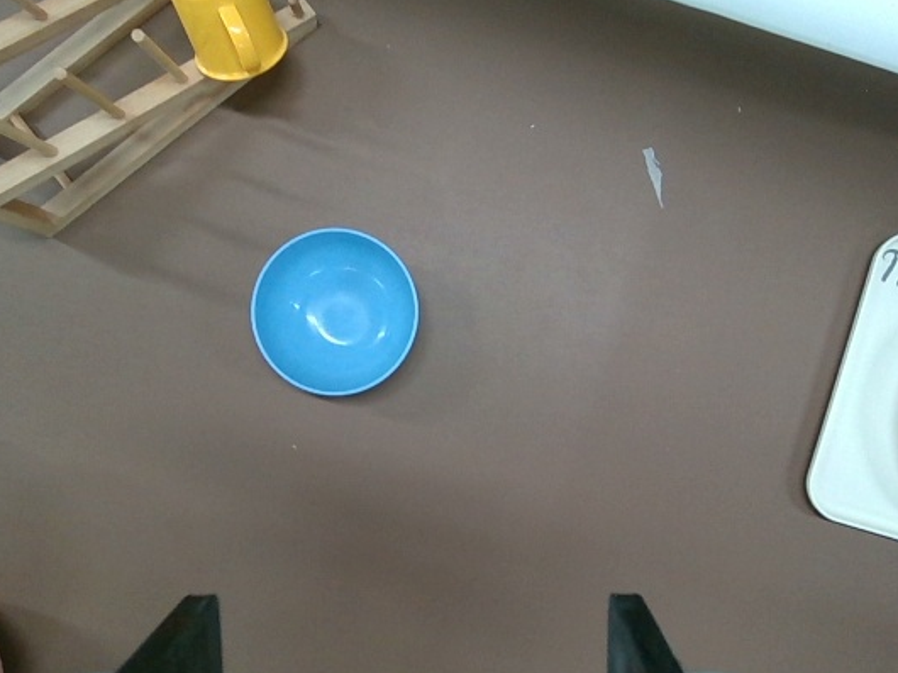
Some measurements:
Tell me how far into the scene the blue bowl near (334, 294) sits, measured from the camera. Round it.

56 cm

Not the length, the width: how wide is the blue bowl near (334, 294)? Round it.

13 cm

